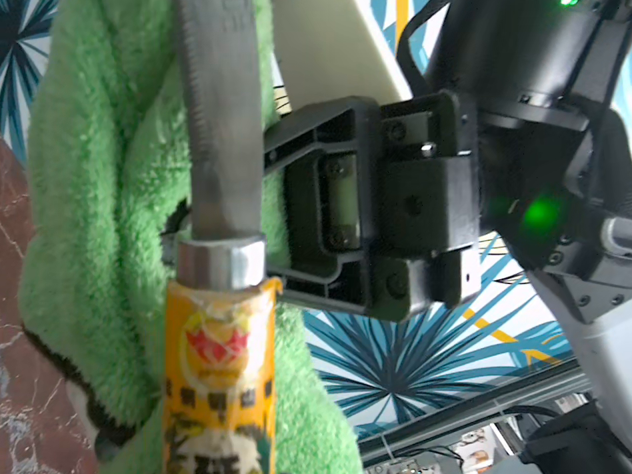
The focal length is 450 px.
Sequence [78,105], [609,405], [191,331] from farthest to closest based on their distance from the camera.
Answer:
[609,405] > [78,105] > [191,331]

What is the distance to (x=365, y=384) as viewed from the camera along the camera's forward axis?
2.453ft

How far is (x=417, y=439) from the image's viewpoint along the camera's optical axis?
77.7 cm

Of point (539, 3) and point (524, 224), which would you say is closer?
point (539, 3)

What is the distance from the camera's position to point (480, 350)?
758 mm

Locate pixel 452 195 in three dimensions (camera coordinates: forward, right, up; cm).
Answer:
(14.6, 3.8, 1.2)

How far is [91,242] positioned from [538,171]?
0.705 ft

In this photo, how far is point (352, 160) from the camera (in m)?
0.147

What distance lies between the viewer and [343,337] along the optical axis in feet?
2.296

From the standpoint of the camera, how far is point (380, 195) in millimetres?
155

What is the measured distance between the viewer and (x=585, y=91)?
0.757ft

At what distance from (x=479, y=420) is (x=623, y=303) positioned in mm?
565

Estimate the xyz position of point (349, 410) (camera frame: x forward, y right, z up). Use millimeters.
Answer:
(765, 47, -267)

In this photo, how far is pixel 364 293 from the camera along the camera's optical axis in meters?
0.152

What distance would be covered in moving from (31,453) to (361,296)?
1.028 ft

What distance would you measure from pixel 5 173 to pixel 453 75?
41.8 centimetres

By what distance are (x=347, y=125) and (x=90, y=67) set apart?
8.0 cm

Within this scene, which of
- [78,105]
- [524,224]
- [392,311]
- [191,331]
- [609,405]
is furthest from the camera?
[609,405]

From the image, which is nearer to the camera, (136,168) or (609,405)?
(136,168)

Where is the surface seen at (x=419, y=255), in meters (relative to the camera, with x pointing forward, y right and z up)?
(0.151, 0.030, -0.006)

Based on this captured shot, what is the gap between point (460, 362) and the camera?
30.00 inches

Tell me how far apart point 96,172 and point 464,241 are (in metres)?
0.111

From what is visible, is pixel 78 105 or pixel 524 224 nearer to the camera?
pixel 78 105
